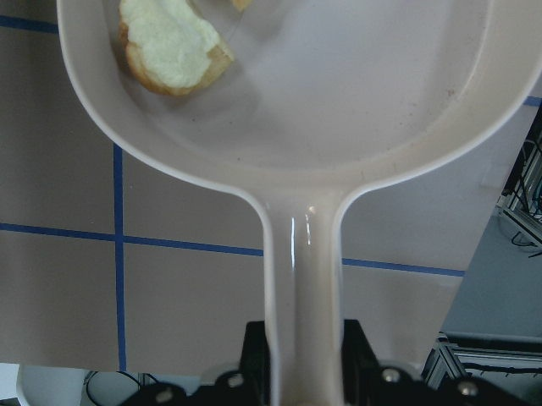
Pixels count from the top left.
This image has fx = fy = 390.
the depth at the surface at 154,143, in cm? Around 17.7 cm.
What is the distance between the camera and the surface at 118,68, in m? Around 0.196 m.
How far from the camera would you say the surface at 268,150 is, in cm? Around 19.4 cm.
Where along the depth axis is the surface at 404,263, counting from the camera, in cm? Around 54.6 cm.
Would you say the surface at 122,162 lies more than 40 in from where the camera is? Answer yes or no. No.
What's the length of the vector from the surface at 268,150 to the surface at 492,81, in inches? Around 4.1 in.
